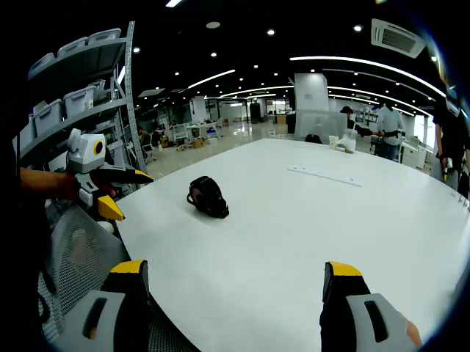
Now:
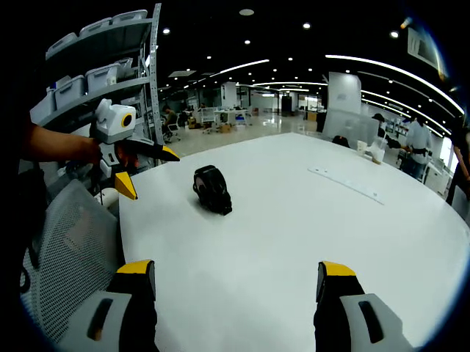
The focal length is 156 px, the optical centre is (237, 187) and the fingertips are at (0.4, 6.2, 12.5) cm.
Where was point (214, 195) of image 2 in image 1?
[212, 201]
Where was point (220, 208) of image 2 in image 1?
[219, 213]
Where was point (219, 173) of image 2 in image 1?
[213, 181]
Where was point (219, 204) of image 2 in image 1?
[218, 209]
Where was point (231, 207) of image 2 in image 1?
[228, 210]
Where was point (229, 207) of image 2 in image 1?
[226, 211]
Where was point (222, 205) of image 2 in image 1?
[220, 210]
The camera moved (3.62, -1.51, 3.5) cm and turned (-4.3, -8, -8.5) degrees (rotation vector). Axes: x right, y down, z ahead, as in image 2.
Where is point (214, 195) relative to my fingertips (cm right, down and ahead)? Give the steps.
In image 1: (212, 201)
Lens distortion: small
Corrected for the turn = (212, 201) rotated by (4.3, 8, 8.5) degrees = (233, 187)
Shift in x = 233 − 214 = 19 px
Pixels from centre = 233 − 237 = -4 px
Depth = (focal length × move right − pixels from centre × move ahead) ÷ shift = (156 × 3.62 − (-4) × 3.5) ÷ 19 = (564.72 − (-14)) ÷ 19 = 578.72 ÷ 19 = 30.5 cm
Right of the camera = (x − centre x) × depth ÷ focal length = (214 − 237) × 30.5 ÷ 156 = -4.5 cm
Down from the camera = (y − centre y) × depth ÷ focal length = (195 − 187) × 30.5 ÷ 156 = 1.6 cm
From the fingertips = (right, down, depth) − fingertips = (-4.5, 1.6, 30.5) − (0.4, 6.2, 12.5) = (-4.9, -4.6, 18.0) cm
Between the fingers? no
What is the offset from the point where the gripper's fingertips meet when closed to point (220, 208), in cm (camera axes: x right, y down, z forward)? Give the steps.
In image 1: (219, 213)
Lens distortion: small
Corrected for the turn = (219, 213) rotated by (4.3, 8, 8.5) degrees = (238, 200)
Shift in x = 238 − 220 = 18 px
Pixels from centre = 238 − 237 = 1 px
Depth = (focal length × move right − pixels from centre × move ahead) ÷ shift = (156 × 3.62 − 1 × 3.5) ÷ 18 = (564.72 − 3.5) ÷ 18 = 561.22 ÷ 18 = 31.2 cm
Right of the camera = (x − centre x) × depth ÷ focal length = (220 − 237) × 31.2 ÷ 156 = -3.4 cm
Down from the camera = (y − centre y) × depth ÷ focal length = (208 − 187) × 31.2 ÷ 156 = 4.2 cm
From the fingertips = (right, down, depth) − fingertips = (-3.4, 4.2, 31.2) − (0.4, 6.2, 12.5) = (-3.8, -2.0, 18.7) cm
Between the fingers? no
